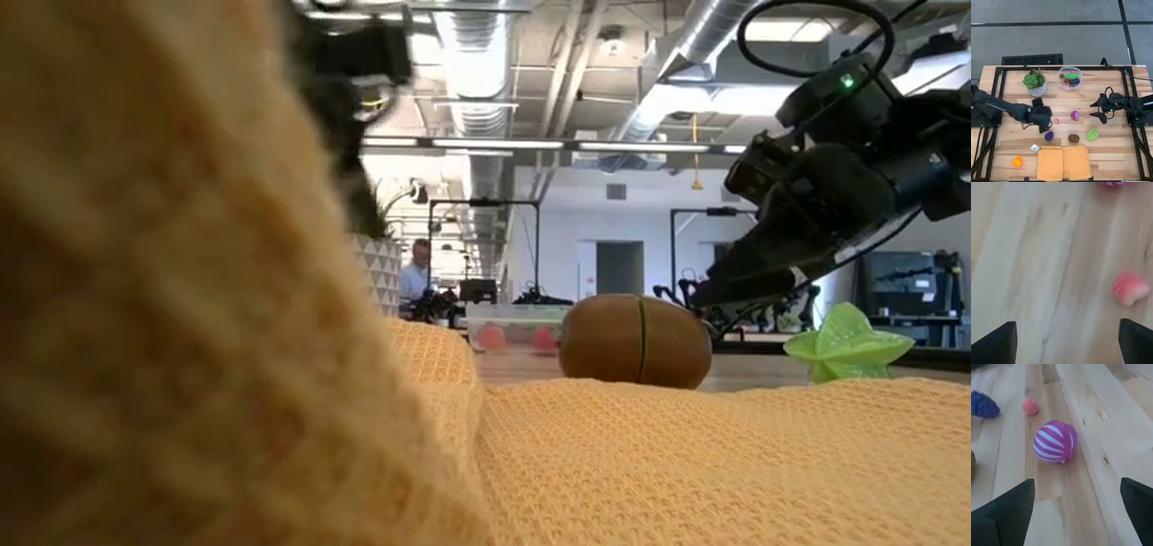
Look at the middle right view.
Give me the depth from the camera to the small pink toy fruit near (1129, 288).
From the lens, the small pink toy fruit near (1129, 288) is about 17.5 cm away.
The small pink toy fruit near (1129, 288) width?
The small pink toy fruit near (1129, 288) has a width of 2.7 cm.
